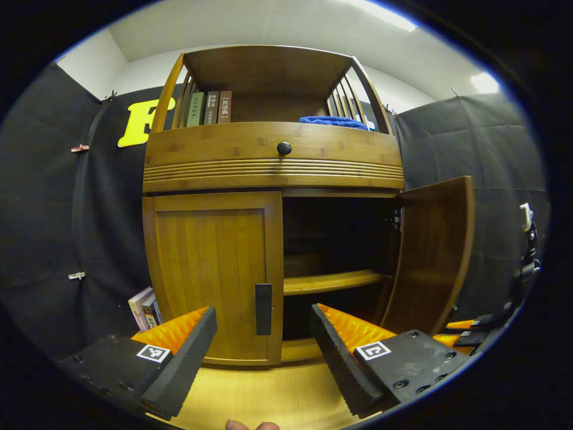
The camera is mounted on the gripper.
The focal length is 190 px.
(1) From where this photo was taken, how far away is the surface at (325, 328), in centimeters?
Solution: 10.3 cm
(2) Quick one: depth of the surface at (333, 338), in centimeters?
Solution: 8.9 cm
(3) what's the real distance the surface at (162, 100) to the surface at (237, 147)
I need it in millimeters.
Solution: 265 mm
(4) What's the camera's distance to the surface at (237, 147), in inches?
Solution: 12.7 in
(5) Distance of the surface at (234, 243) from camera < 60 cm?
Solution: Yes
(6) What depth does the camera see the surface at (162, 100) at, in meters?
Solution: 0.305 m
